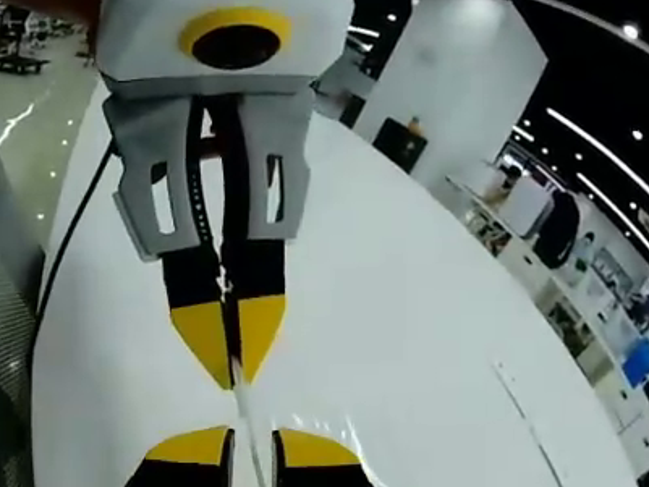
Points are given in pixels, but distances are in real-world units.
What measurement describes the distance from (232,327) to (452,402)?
1.088 feet

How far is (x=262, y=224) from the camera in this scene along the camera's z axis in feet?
0.486

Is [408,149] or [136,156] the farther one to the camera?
[408,149]

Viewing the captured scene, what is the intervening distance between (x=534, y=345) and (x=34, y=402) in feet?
2.980

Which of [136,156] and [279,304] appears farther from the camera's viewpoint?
[279,304]

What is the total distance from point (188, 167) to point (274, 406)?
0.196m

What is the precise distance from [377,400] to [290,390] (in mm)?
97

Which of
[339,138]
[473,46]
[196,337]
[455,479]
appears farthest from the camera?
[473,46]

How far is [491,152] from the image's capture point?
2.671 m

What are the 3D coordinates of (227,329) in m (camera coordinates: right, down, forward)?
(-0.044, 0.040, 0.150)

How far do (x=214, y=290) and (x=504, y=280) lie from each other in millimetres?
1053

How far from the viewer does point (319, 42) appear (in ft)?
0.311

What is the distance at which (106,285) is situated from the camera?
0.806ft

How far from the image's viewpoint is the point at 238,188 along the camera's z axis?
5.79 inches

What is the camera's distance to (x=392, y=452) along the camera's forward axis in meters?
0.264

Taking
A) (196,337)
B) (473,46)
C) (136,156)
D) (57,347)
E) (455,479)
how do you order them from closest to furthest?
(136,156), (196,337), (57,347), (455,479), (473,46)

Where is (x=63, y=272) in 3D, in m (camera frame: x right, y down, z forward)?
(-0.219, 0.023, 0.228)

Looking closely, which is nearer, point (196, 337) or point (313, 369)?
point (196, 337)

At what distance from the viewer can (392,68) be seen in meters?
2.462

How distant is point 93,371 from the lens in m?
0.182

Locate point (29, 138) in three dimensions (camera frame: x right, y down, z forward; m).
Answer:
(-1.962, -0.789, 1.618)

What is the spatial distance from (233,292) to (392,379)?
25.9 centimetres

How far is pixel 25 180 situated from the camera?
131.8 cm
